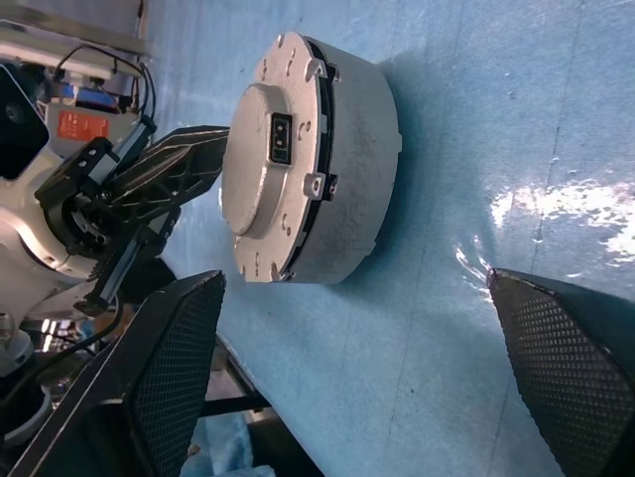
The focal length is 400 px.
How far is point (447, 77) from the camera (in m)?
0.129
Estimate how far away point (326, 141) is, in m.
0.118
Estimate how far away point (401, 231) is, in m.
0.144
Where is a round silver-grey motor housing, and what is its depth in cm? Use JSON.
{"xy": [314, 143], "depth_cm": 11.7}
